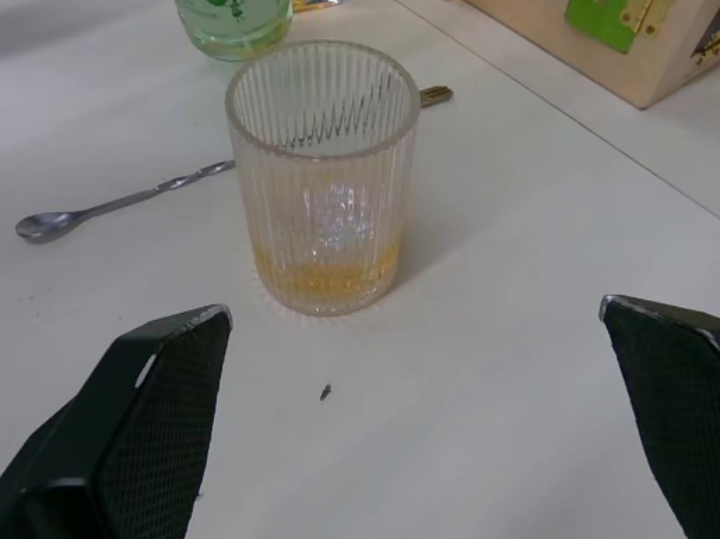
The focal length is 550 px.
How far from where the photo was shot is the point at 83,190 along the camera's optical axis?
0.934 feet

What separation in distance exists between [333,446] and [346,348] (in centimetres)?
4.4

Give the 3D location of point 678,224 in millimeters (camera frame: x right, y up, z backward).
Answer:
(169, 24, -288)

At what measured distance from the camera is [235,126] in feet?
0.609

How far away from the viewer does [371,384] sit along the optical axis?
229 millimetres

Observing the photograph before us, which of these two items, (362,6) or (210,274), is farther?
(362,6)

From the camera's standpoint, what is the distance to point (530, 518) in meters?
0.198

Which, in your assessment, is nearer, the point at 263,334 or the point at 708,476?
the point at 708,476

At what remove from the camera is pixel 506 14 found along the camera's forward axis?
1.252 feet

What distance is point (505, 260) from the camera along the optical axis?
0.271 meters

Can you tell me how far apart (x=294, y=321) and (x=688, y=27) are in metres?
0.264

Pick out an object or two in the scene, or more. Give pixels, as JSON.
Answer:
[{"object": "ribbed clear cylindrical glass", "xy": [325, 178]}]

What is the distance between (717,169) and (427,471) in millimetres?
250

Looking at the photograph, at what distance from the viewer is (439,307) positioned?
0.253m

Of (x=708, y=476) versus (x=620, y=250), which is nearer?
(x=708, y=476)

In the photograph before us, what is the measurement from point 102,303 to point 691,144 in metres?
0.336

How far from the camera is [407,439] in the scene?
0.215 m

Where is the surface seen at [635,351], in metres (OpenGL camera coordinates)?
(0.047, -0.014, -0.093)
